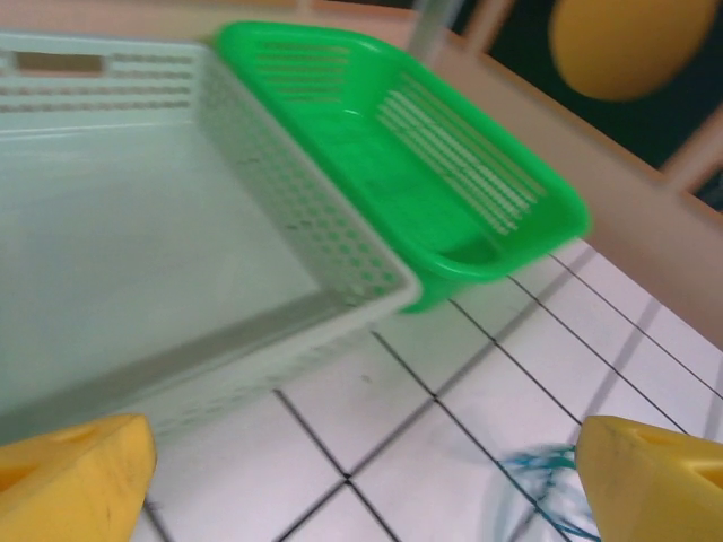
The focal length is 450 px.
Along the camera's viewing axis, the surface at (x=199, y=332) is 312 millimetres out.
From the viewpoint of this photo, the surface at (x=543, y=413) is 376 millimetres away.
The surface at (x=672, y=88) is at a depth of 544 millimetres.
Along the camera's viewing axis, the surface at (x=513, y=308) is 458 millimetres out.
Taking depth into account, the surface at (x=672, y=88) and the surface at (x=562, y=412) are 437 millimetres apart.
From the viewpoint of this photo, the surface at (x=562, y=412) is 384 millimetres away.
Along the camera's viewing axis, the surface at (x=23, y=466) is 72 millimetres out.
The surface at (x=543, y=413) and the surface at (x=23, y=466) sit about 380 millimetres from each other.
